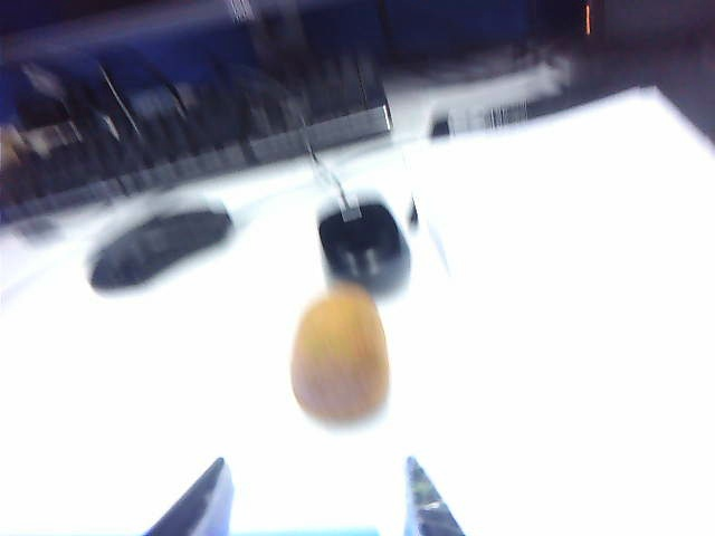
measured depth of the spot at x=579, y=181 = 14 inches.
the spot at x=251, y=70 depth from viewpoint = 23 inches.
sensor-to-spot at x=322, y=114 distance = 19 inches.
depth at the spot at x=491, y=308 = 11 inches.
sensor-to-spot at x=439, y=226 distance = 14 inches.
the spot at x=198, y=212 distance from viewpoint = 16 inches.
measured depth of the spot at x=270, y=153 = 19 inches.
